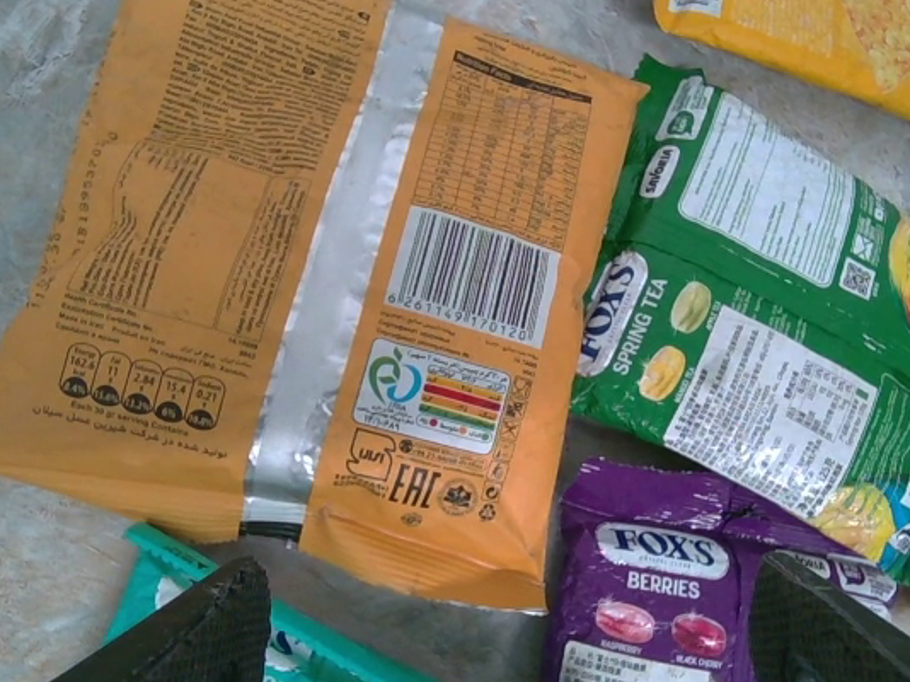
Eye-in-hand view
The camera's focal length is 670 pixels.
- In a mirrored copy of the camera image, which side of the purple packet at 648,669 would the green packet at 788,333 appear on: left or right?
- Left.
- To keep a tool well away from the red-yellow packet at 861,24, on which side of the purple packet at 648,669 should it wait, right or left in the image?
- Left.
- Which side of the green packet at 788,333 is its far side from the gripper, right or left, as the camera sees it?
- Right.
